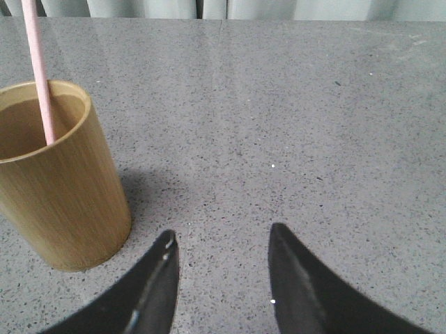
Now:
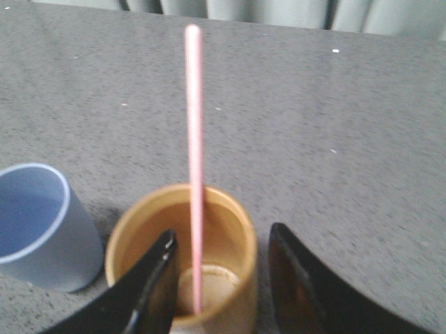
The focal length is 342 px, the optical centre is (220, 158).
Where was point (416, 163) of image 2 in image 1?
[268, 102]
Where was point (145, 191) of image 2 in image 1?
hidden
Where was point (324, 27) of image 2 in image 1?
[195, 17]
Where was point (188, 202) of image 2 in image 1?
[36, 99]
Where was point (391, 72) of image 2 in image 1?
[249, 44]
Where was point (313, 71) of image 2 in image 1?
[185, 48]
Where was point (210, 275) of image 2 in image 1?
hidden
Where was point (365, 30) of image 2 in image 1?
[229, 18]
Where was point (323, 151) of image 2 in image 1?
[194, 102]
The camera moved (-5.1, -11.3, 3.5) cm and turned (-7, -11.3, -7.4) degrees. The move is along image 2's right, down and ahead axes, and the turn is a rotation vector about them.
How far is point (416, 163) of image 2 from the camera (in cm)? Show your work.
Match in image 1: (268, 102)
Lens distortion: small
With the camera's turn undone = (268, 102) rotated by (7, 11.3, 7.4) degrees = (352, 66)
Shift in y = 66 - 163 = -97 px
Pixels from centre = 66 - 158 = -92 px
Depth = (focal length * move down - pixels from centre * move ahead) / shift = (342 * (-11.3) - (-92) * 3.5) / (-97) = (-3864.6 - (-322)) / (-97) = -3542.6 / (-97) = 36.5 cm
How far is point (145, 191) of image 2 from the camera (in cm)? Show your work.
Match in image 1: hidden, so can't triangulate
Estimated depth ~ 36.8 cm
